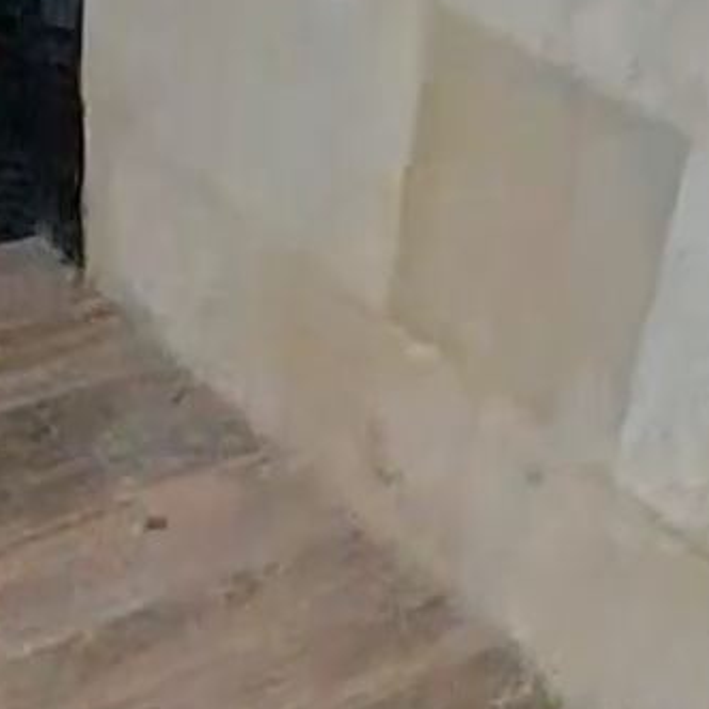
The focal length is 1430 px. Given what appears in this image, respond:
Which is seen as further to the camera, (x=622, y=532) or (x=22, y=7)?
(x=22, y=7)

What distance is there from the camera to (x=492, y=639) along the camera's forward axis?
2.876 ft

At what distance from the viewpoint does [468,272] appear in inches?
34.44

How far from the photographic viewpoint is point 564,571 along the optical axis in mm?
835

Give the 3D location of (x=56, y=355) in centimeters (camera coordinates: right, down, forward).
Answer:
(-23.2, 0.1, 112.6)

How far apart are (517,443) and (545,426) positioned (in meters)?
0.026

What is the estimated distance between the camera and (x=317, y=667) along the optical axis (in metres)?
0.874

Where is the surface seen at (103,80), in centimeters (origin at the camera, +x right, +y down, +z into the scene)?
(-22.8, -24.9, 132.3)

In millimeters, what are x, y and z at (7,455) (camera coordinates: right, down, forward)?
(-248, 73, 1027)

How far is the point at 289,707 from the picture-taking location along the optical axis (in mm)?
826

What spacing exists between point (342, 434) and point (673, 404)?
0.991ft

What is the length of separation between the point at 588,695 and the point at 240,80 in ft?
2.177

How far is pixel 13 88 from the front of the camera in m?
1.245

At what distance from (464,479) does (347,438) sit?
113 millimetres

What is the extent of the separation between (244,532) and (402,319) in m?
0.187

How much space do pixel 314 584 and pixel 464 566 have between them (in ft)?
0.341

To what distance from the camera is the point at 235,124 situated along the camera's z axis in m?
1.324

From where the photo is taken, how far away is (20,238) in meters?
1.270

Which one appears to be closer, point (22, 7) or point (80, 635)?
point (80, 635)

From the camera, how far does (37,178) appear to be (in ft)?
4.114
